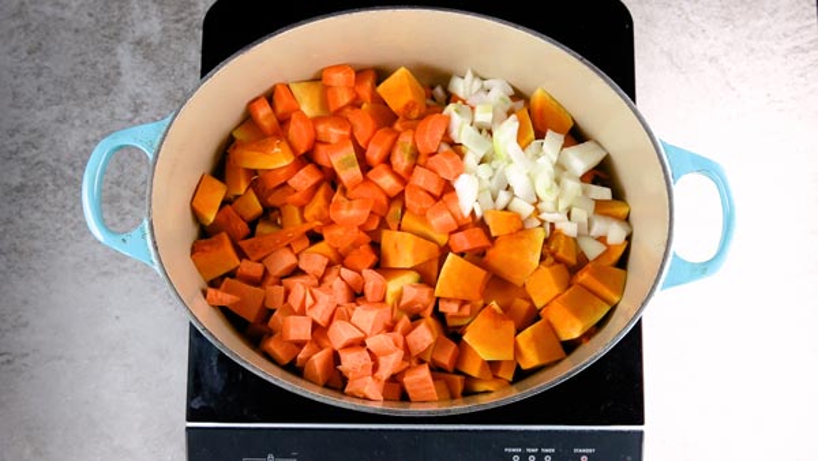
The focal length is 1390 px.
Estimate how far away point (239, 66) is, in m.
0.821
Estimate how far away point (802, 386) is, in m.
0.971
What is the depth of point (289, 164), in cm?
85.3
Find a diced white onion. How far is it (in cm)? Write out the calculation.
Pixel: (581, 157)
Opposite edges: (559, 162), (604, 150)
Apparent span = √((604 - 559)² + (162 - 150)²) = 47 px
Actual span ≈ 2.9 cm
Distance from the camera = focal length × actual span / apparent span = 1390 × 2.9 / 47 = 85.8 cm
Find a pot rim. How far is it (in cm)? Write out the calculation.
Pixel: (453, 403)
Opposite edges: (154, 251), (670, 247)
Apparent span = √((670 - 154)² + (251 - 247)²) = 516 px
Actual span ≈ 28.7 cm
Distance from the camera = focal length × actual span / apparent span = 1390 × 28.7 / 516 = 77.3 cm
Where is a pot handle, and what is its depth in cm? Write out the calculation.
Pixel: (96, 182)
Opposite edges: (113, 248), (126, 128)
Apparent span = √((126 - 113)² + (248 - 128)²) = 121 px
Actual span ≈ 6.9 cm
Distance from the camera = focal length × actual span / apparent span = 1390 × 6.9 / 121 = 79.3 cm
